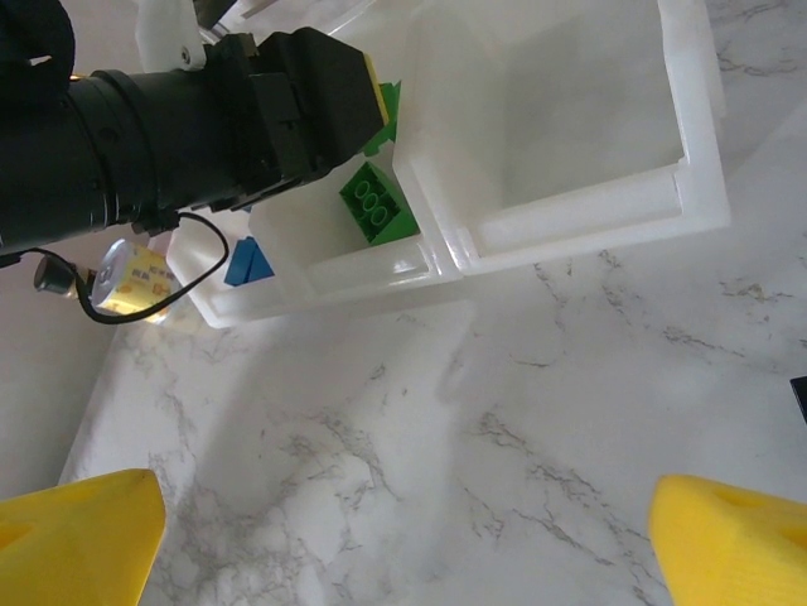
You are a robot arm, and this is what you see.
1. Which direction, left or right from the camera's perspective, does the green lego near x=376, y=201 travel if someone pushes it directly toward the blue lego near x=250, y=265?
left
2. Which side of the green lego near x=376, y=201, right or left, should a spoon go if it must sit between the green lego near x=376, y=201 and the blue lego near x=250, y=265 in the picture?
left
